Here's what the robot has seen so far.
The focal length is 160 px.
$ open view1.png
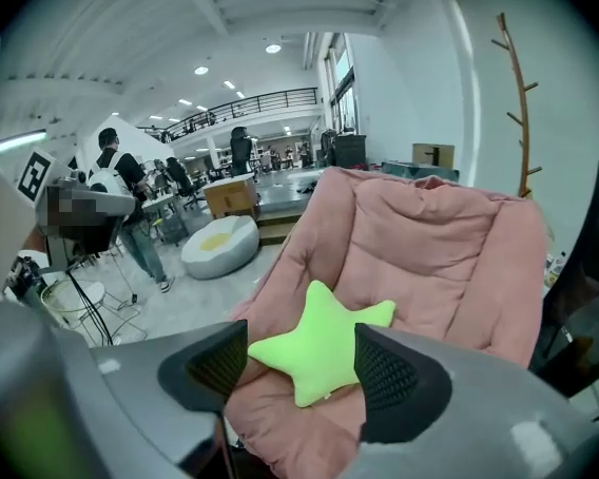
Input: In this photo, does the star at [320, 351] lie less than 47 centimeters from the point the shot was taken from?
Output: Yes.
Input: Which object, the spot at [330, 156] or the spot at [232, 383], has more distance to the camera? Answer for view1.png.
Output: The spot at [330, 156].
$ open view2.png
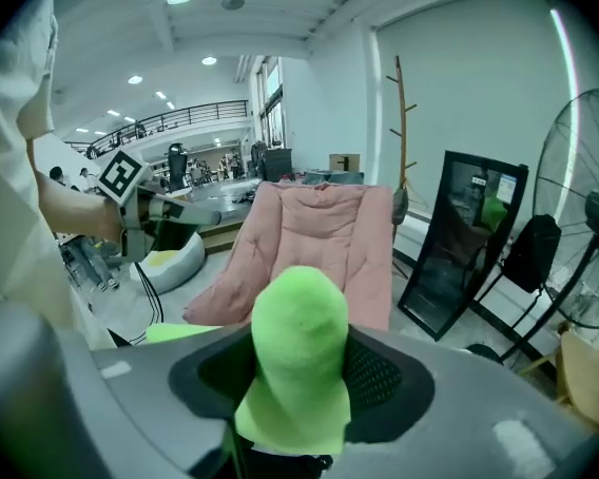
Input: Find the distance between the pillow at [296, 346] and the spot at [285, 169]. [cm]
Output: 285 centimeters.
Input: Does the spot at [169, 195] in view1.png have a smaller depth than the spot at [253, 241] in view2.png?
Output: No.
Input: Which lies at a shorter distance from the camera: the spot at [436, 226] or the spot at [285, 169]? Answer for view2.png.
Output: The spot at [436, 226].
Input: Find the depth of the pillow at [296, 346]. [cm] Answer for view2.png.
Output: 8 centimeters.
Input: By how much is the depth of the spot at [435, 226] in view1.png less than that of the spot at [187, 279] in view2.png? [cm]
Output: 108 centimeters.
